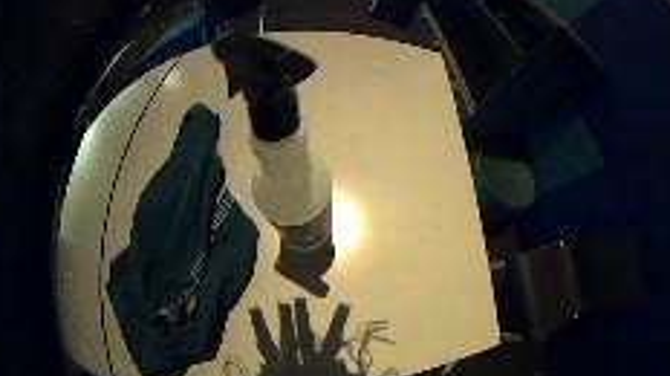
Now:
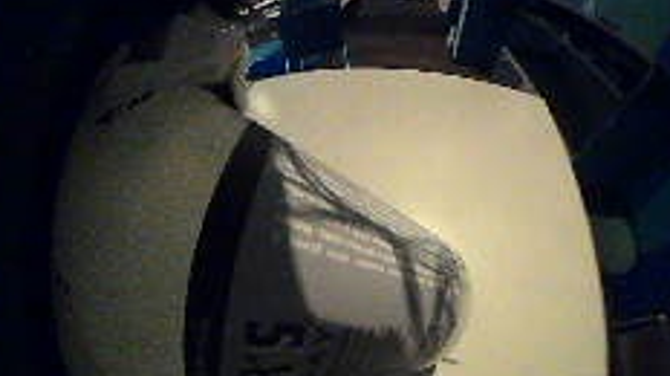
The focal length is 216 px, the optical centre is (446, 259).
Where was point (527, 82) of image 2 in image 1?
[440, 37]
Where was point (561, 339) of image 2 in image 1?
[443, 234]
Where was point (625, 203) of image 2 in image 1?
[527, 149]
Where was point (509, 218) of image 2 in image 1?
[397, 148]
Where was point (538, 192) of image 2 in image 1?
[423, 129]
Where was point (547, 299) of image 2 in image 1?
[429, 205]
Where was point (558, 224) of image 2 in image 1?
[439, 152]
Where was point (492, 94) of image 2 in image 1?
[393, 51]
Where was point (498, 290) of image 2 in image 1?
[389, 199]
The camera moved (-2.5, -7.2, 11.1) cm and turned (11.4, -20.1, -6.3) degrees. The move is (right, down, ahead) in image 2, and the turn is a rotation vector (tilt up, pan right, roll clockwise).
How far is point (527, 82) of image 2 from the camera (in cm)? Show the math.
Same point in image 1: (440, 37)
Lens distortion: too large to triangulate
Depth by eye: about 112.6 cm
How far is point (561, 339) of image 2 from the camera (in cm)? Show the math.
Same point in image 1: (443, 234)
Lens distortion: too large to triangulate
Depth by eye: about 26.7 cm
